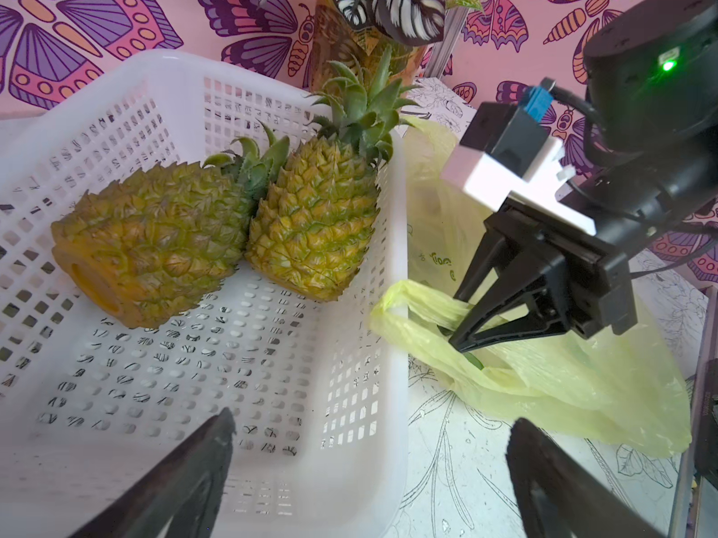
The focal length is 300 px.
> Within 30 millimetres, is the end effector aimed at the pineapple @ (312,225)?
no
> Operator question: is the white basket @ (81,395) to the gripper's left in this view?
yes
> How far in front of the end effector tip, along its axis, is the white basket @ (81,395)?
8.8 centimetres
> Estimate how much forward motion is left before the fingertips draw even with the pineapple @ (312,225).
15.3 centimetres
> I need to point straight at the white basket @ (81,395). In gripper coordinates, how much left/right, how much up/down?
left 20.3 centimetres and down 8.5 centimetres
